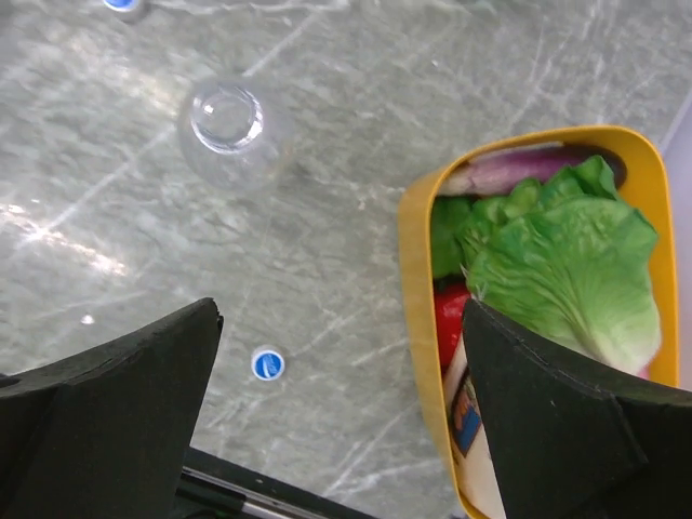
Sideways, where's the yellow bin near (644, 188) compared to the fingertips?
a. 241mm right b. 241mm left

a. 241mm right

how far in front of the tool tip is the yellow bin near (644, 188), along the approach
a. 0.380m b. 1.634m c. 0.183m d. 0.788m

c. 0.183m

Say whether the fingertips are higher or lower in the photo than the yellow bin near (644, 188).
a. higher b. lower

b. lower

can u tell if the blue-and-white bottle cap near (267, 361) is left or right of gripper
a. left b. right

a. left

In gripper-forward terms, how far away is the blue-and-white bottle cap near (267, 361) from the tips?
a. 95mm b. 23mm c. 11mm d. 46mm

a. 95mm

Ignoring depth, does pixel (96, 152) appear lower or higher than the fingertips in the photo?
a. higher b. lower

a. higher

